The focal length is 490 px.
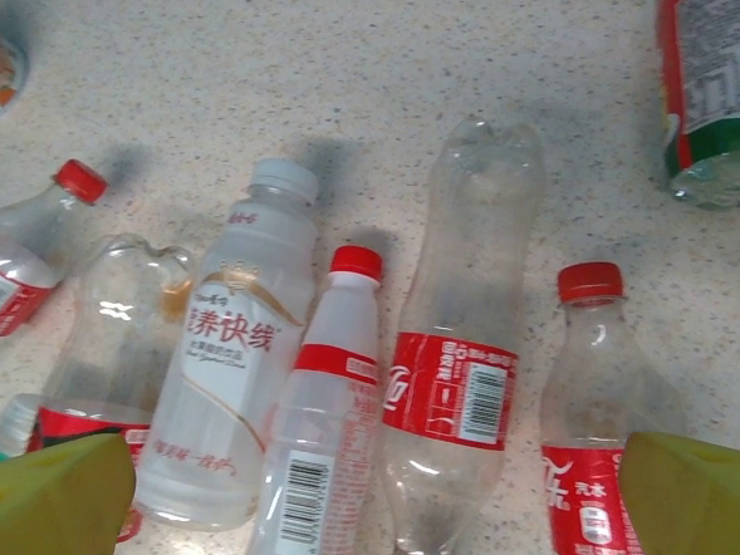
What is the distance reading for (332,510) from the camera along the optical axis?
229 mm

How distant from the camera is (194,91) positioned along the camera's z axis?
37.7 centimetres

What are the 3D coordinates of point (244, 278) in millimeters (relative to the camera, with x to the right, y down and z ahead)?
(-65, 0, 252)

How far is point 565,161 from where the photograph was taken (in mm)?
292

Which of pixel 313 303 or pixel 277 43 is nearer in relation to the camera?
pixel 313 303

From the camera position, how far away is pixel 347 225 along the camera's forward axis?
1.042 ft

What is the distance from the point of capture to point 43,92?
1.373 ft

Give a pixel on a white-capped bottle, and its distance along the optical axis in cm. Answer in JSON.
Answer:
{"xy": [234, 384], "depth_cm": 24.5}

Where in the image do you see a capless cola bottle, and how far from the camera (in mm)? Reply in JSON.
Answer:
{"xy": [460, 372], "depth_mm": 220}

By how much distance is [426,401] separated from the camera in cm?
22.0

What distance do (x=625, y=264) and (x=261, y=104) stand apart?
0.867 feet

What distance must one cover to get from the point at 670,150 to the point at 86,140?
0.41 meters

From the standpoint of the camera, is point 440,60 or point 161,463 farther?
point 440,60

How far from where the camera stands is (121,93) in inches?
15.55

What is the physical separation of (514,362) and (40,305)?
342 mm

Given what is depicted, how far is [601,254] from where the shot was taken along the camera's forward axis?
275mm

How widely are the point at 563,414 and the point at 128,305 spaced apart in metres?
0.24

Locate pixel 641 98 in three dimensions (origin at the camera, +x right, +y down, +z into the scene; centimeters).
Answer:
(16.1, -10.6, 29.0)

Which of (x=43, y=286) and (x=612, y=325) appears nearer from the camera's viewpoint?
(x=612, y=325)
